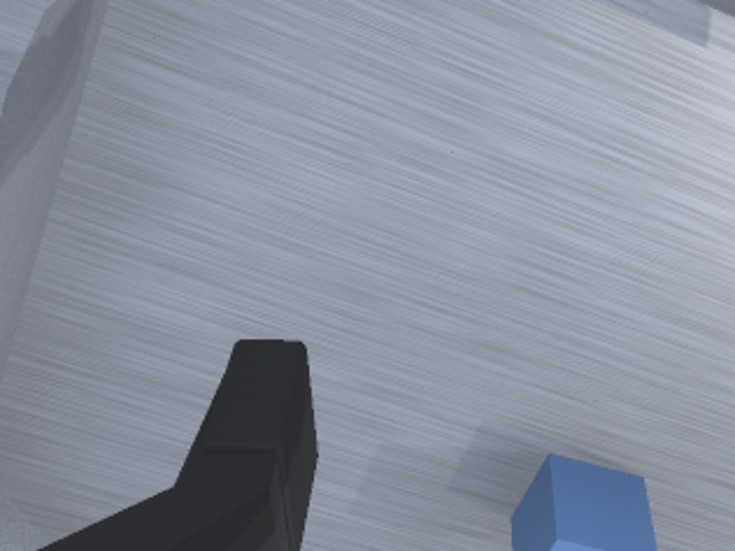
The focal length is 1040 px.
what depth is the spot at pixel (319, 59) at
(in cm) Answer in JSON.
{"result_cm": 19.1}
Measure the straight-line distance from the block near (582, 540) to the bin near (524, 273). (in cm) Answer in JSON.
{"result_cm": 6.3}
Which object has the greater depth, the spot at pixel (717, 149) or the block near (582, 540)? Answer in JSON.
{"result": "block near (582, 540)"}
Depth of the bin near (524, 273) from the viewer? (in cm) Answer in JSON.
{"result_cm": 21.8}
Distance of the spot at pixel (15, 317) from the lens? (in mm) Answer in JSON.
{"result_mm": 228}
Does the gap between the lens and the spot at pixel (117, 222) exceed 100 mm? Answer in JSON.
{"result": true}
